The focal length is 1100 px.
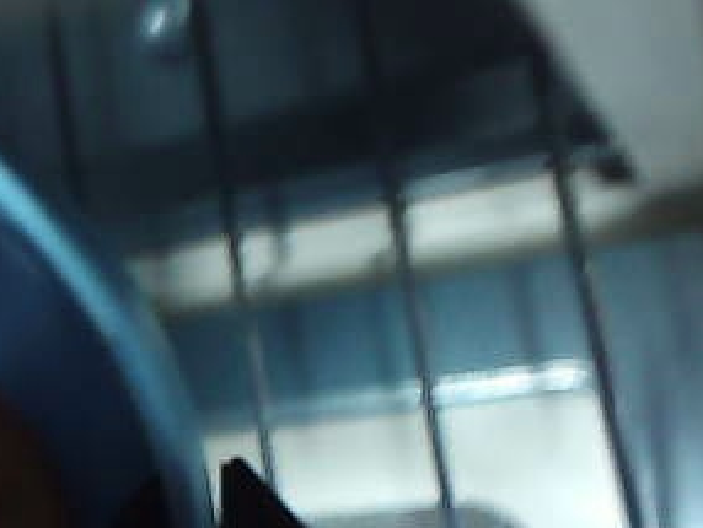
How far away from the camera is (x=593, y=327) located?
17.7cm

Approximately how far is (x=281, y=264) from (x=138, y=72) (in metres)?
0.04

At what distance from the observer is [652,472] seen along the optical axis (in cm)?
17.4

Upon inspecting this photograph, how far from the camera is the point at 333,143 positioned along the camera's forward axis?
18.8 cm

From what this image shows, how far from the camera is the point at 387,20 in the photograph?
18.5cm

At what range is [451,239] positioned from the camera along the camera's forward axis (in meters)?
0.18

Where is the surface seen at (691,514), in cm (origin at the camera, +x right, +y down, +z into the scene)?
(4.9, 3.6, 17.1)

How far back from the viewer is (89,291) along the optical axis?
0.09m

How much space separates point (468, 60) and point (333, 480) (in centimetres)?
7.5

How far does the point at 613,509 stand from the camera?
0.599 feet

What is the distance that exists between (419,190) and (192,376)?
5.3cm

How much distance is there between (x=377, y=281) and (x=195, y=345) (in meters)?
0.04

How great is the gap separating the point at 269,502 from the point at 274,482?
0.272ft

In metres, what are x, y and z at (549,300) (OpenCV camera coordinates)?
(0.030, 0.006, 0.179)

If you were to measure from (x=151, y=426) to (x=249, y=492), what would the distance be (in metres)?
0.02

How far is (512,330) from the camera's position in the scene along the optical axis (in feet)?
0.60

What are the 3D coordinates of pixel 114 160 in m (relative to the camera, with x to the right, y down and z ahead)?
(-0.044, -0.019, 0.201)

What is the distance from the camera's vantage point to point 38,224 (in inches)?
3.33
